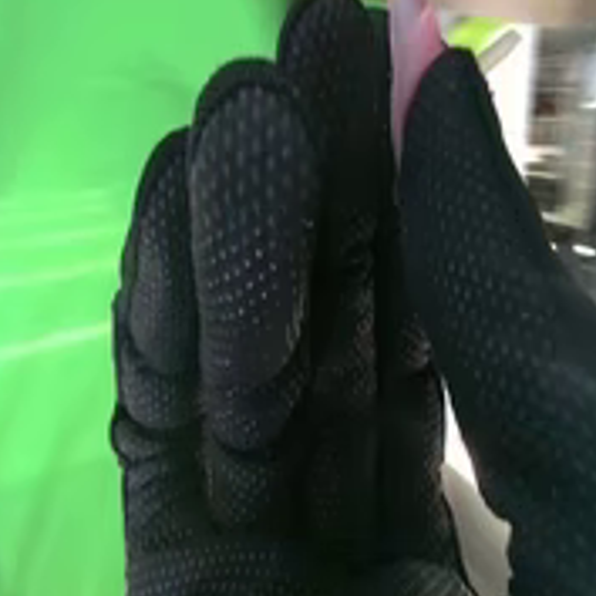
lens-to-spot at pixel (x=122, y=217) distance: 1062 mm
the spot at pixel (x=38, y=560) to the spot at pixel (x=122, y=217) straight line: 616 mm
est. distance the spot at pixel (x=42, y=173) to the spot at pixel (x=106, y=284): 221 mm
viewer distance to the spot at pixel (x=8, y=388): 983 mm
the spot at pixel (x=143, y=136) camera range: 1062 mm
